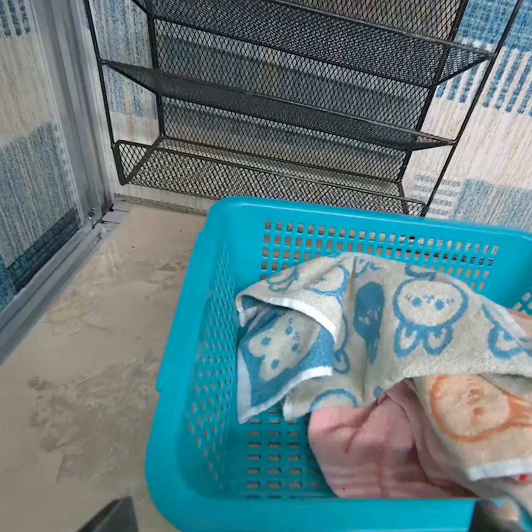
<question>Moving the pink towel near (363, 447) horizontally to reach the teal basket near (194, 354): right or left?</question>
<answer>Left</answer>
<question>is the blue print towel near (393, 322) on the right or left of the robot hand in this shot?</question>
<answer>Right</answer>
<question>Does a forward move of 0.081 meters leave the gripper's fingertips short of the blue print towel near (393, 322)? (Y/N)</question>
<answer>Y</answer>
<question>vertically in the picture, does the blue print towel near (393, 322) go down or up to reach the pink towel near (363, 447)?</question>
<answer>Down</answer>
